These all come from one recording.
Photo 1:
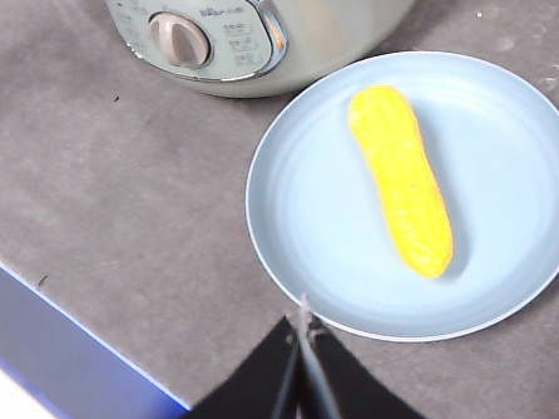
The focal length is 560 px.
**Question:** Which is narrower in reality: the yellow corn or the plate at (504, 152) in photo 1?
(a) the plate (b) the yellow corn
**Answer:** b

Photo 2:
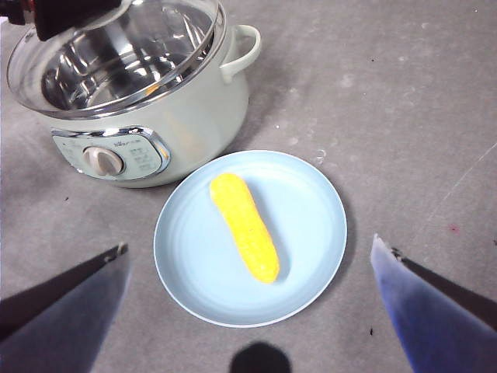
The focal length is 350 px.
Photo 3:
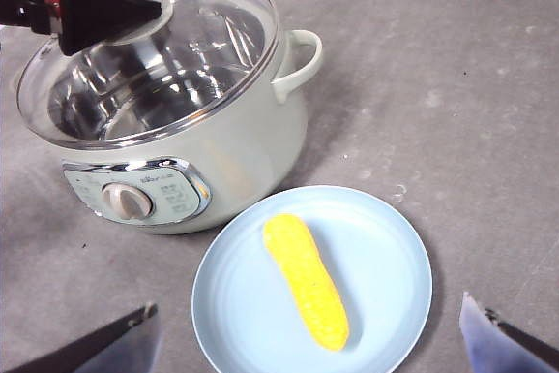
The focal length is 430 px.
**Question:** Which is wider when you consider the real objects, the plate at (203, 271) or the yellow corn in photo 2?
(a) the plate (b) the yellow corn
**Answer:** a

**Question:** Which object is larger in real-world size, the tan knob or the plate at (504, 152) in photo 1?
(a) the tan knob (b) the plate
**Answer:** b

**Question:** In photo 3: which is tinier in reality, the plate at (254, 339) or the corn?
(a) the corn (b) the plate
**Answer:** a

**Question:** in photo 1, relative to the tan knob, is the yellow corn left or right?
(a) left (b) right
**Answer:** b

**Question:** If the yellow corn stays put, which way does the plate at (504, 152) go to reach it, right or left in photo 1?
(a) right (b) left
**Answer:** b

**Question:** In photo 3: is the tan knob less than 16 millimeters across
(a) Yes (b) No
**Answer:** b

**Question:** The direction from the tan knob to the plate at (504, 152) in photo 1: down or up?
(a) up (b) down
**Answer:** b

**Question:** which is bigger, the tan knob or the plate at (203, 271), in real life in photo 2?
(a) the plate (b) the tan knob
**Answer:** a

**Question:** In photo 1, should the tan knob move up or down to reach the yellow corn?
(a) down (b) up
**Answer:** a

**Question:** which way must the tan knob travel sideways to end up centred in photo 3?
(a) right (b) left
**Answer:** a

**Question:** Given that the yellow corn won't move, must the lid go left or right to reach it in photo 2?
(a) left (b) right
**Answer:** b

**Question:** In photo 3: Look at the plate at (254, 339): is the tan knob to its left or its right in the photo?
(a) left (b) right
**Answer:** a

